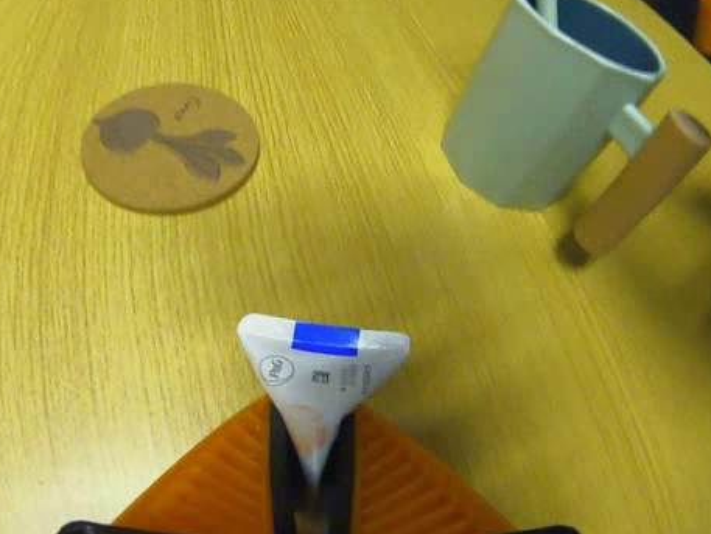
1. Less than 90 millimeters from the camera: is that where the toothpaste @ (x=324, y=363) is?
no
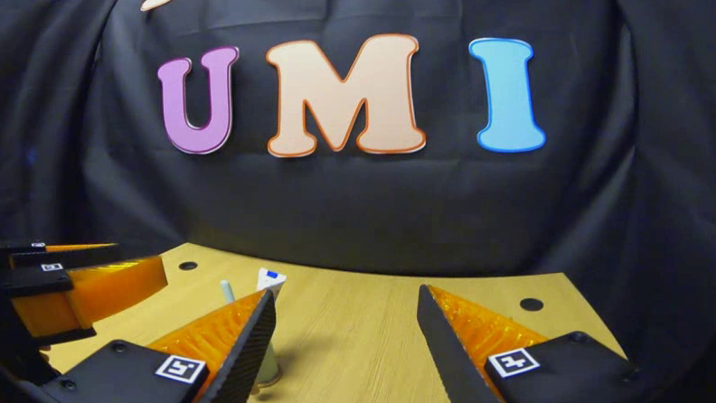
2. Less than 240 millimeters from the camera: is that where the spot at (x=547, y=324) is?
no
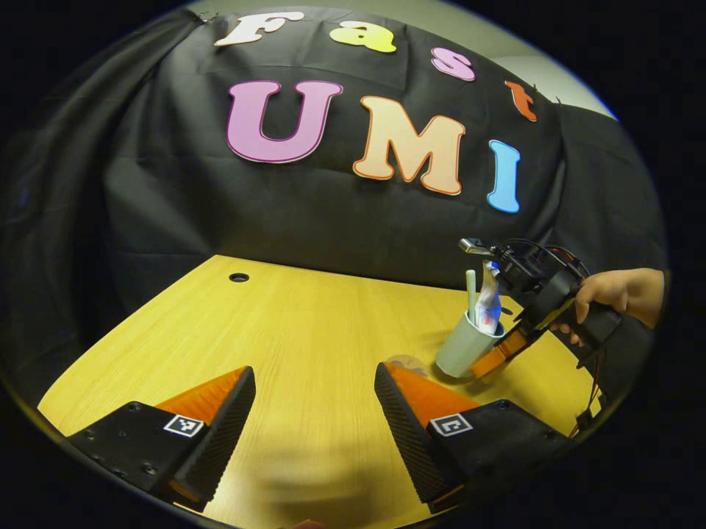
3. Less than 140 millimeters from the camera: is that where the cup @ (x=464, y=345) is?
no
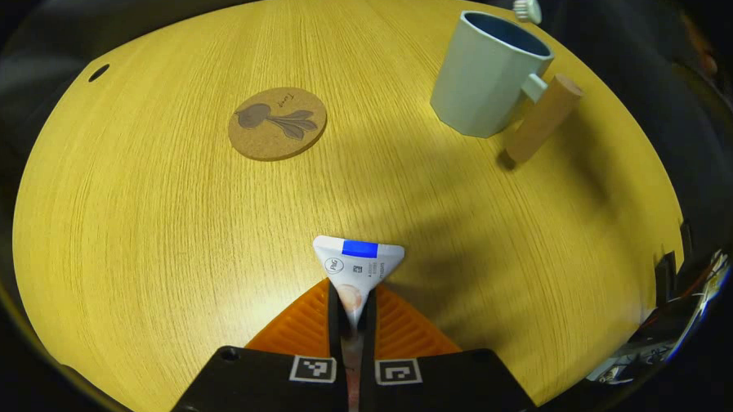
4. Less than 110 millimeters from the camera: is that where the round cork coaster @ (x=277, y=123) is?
no
